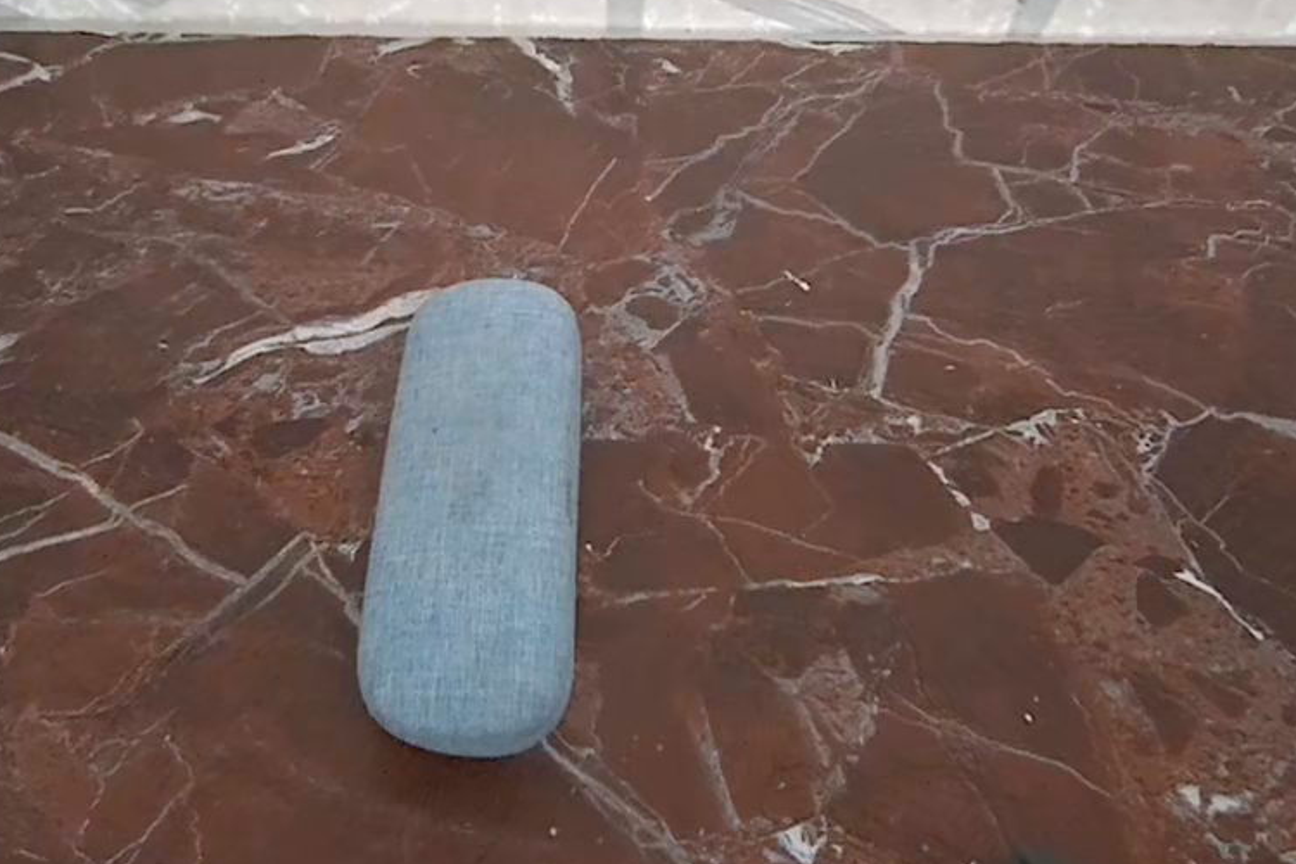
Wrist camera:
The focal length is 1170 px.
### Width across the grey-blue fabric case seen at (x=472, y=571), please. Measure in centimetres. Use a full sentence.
Width-wise, the grey-blue fabric case seen at (x=472, y=571) comes in at 5.9cm.

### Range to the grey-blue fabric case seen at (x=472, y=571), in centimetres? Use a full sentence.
By my estimate, the grey-blue fabric case seen at (x=472, y=571) is 33.0cm from the camera.

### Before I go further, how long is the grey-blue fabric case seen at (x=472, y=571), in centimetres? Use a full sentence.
Along its longest axis, the grey-blue fabric case seen at (x=472, y=571) measures 15.2cm.

